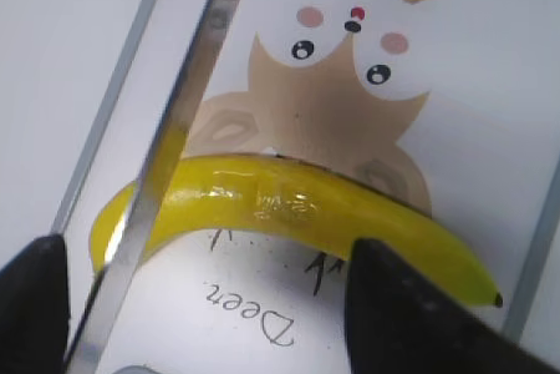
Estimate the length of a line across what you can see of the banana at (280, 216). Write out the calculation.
Physical size ≈ 13.2 cm
Opposite edges: (164, 200), (462, 243)
Apparent size = √((462 − 164)² + (243 − 200)²) = 301 px
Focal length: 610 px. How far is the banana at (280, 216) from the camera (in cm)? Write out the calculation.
Depth = focal length × physical size / apparent size = 610 × 13.2 / 301 = 26.8 cm
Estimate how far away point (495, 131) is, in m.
0.291
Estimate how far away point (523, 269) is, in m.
0.281
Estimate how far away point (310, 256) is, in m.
0.299
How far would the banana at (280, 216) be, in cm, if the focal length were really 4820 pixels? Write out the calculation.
Depth = focal length × physical size / apparent size = 4820 × 13.2 / 301 = 211.4 cm
